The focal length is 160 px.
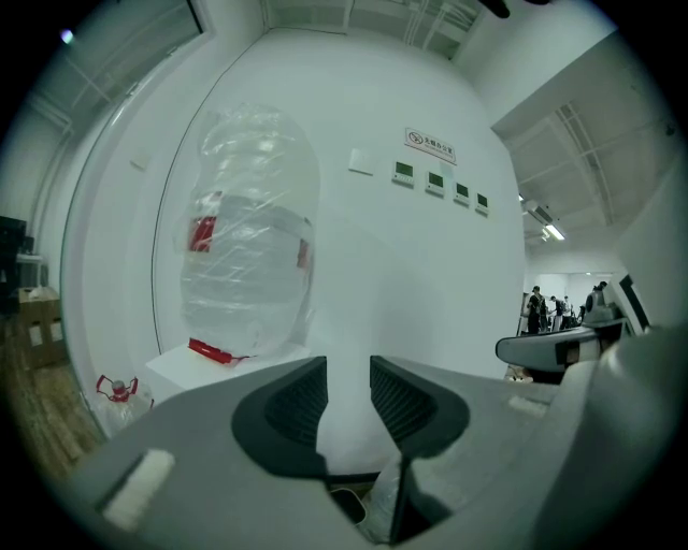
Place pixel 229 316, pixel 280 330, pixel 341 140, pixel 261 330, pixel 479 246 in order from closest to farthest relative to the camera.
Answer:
pixel 229 316 < pixel 261 330 < pixel 280 330 < pixel 341 140 < pixel 479 246

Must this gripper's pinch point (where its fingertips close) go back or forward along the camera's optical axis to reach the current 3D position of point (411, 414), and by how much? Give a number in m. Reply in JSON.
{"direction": "back", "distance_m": 0.047}

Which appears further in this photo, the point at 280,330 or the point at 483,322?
the point at 483,322

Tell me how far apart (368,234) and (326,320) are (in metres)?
0.286

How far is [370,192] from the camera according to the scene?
479 millimetres

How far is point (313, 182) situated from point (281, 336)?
0.315 meters

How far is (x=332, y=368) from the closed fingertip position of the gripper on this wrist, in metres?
0.431

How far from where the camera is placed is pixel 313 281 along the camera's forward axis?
1.505 feet

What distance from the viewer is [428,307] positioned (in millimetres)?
502

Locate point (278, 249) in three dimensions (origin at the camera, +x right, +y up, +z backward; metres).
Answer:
(-0.106, 0.041, -0.245)

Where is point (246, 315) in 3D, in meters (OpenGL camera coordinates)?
(-0.149, -0.061, -0.220)

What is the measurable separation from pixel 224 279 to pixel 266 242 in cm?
8.2

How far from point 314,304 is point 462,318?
53.8cm

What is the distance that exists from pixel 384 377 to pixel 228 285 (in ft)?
0.743

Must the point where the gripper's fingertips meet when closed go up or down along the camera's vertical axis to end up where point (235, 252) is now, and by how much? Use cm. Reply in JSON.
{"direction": "up", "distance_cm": 8.5}

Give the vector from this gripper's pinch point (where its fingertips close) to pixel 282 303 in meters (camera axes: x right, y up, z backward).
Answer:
(-0.117, 0.005, -0.156)

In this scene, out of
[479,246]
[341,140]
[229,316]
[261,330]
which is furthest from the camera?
[479,246]

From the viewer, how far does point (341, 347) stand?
468mm

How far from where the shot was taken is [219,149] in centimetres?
16.8

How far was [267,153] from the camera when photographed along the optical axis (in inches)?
7.96

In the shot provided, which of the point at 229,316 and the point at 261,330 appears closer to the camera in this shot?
the point at 229,316

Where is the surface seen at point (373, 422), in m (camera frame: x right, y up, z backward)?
(0.106, -0.559, -0.482)

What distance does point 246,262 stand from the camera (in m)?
0.212

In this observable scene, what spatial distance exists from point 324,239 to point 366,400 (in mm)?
557

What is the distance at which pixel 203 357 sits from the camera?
0.209m

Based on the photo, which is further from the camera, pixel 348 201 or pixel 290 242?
pixel 348 201

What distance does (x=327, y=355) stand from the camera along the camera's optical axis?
1.519 feet
